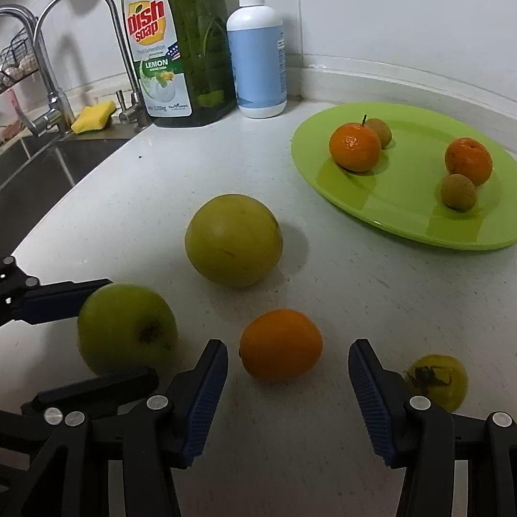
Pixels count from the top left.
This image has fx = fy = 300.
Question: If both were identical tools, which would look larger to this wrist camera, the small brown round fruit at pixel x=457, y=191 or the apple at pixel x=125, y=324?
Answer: the apple

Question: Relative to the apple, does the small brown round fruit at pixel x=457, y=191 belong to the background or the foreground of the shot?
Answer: the background

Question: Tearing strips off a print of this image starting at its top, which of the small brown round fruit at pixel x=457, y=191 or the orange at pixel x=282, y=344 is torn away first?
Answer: the small brown round fruit

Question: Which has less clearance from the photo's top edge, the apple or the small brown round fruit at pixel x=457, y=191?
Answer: the small brown round fruit

